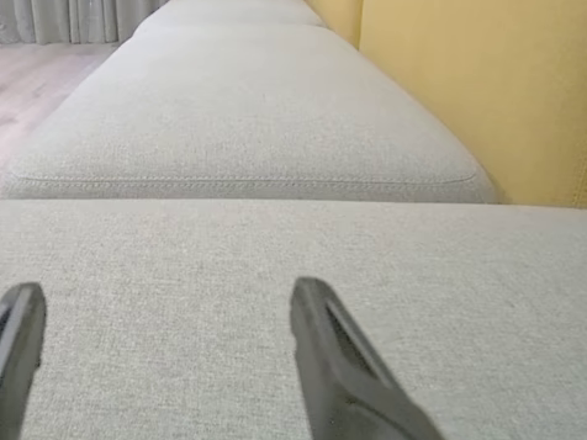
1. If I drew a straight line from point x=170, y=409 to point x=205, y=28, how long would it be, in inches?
Around 51.2 in
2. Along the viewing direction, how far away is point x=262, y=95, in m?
Around 0.827 m
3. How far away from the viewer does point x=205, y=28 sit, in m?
Around 1.426 m
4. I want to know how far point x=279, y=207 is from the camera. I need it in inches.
Around 18.7 in
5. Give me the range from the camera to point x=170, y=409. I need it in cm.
Around 24.5 cm
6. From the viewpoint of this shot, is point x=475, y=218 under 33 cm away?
No
